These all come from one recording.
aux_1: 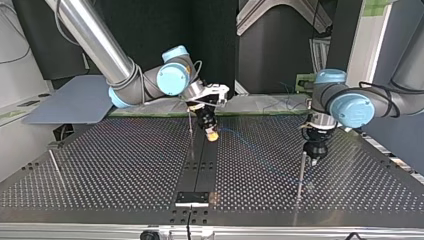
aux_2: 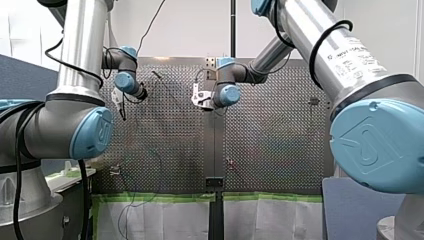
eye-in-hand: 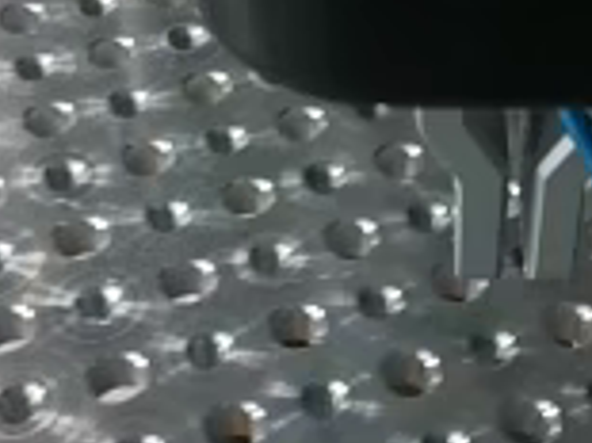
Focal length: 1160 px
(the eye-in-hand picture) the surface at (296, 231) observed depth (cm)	20.1
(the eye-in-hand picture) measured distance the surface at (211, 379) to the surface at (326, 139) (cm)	5.4
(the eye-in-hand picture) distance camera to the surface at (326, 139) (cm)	21.4
